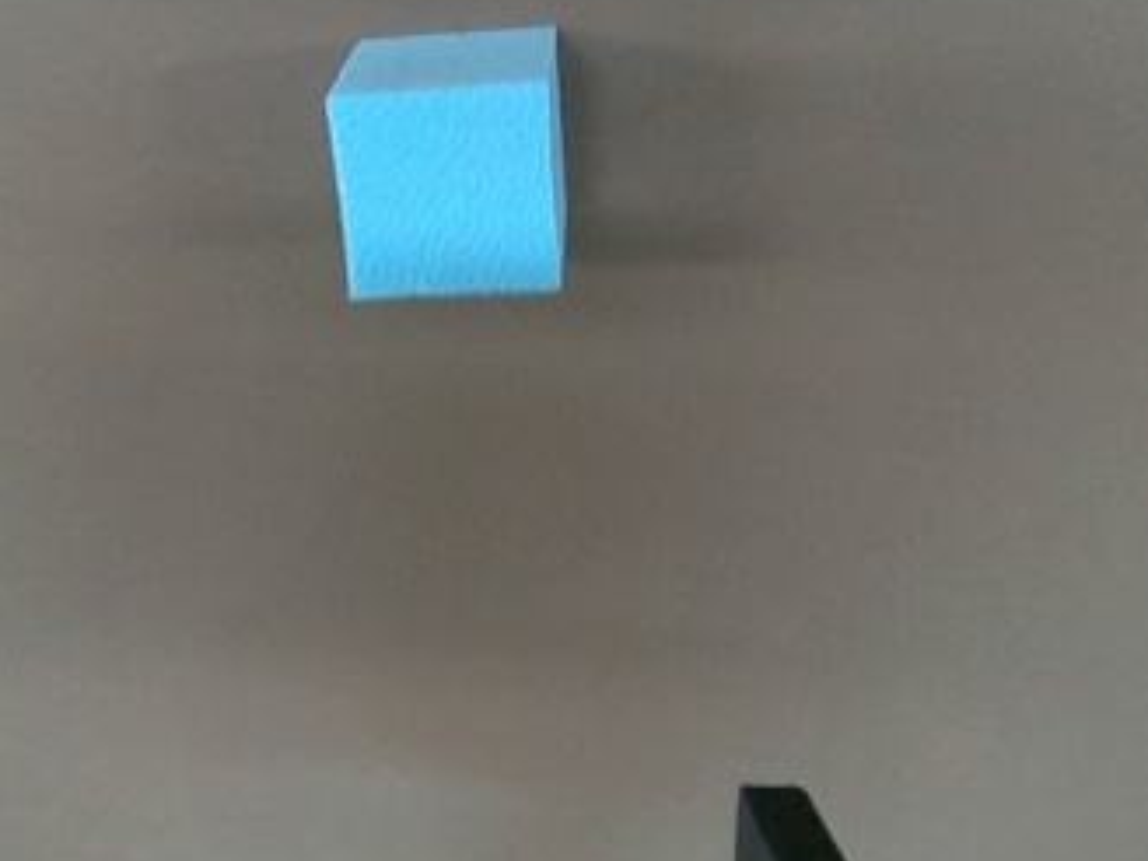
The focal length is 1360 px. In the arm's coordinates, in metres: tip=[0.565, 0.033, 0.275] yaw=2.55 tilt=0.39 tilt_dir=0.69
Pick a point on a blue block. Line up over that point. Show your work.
Blue block: at (453, 166)
Where the gripper would land: (478, 170)
Error right in the picture ≈ -0.007 m
Error up in the picture ≈ 0.001 m
Picture right, in the arm's axes = (cos(yaw), sin(yaw)) = (cos(2.55), sin(2.55)) = (-0.830, 0.558)
Picture up, in the arm's axes = (-sin(yaw), cos(yaw)) = (-0.558, -0.830)
Move = error right × picture right + error up × picture up = -0.007 × (-0.830, 0.558) + 0.001 × (-0.558, -0.830) = (0.005, -0.005) m
Target = tip + move = (0.565, 0.033) + (0.005, -0.005) = (0.570, 0.028) m
Length of the move = √(0.005² + (-0.005)²) = 0.007 m
Lined up to begin with (within 0.02 m)? 0.007 < 0.02, so yes
